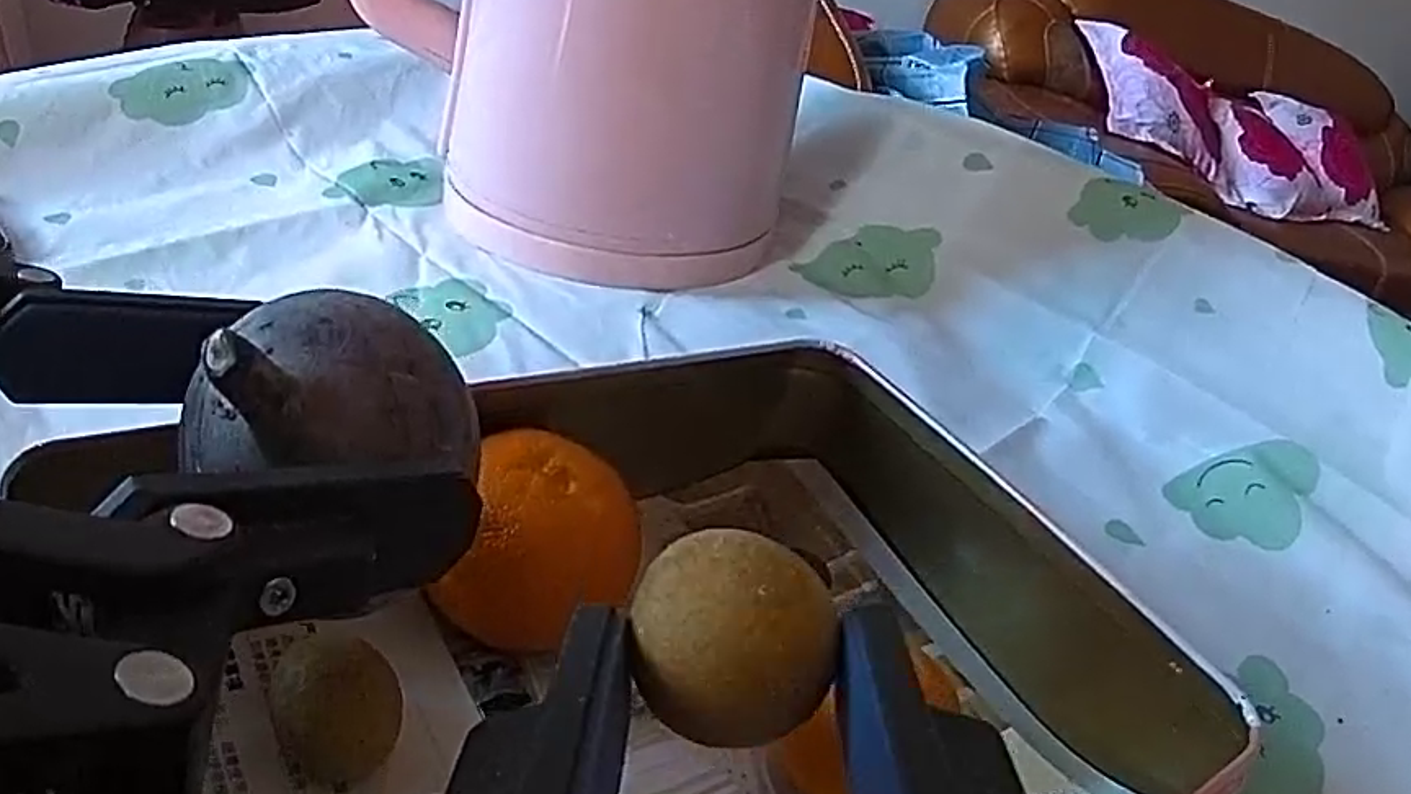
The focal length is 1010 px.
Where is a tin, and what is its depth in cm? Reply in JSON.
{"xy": [1024, 559], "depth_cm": 21.1}
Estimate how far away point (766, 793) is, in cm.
18.6
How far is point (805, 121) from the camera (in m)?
0.462
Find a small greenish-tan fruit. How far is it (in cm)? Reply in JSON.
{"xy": [338, 706], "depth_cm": 15.7}
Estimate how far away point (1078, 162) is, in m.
0.423
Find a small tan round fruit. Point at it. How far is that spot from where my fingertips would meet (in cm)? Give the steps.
Where the fingertips would meet: at (733, 651), depth ≈ 12.9 cm
Small tan round fruit: at (734, 657), depth ≈ 11.1 cm
Ahead = object depth - fingertip depth = 11.1 - 12.9 = -1.8 cm
Right of the fingertips ≈ 0.0 cm
Down from the fingertips ≈ -0.4 cm
Straight-line distance = √(ahead² + right² + down²) = √((-1.8)² + 0.0² + (-0.4)²) = 1.8 cm
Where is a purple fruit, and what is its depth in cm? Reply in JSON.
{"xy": [322, 396], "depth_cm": 13.1}
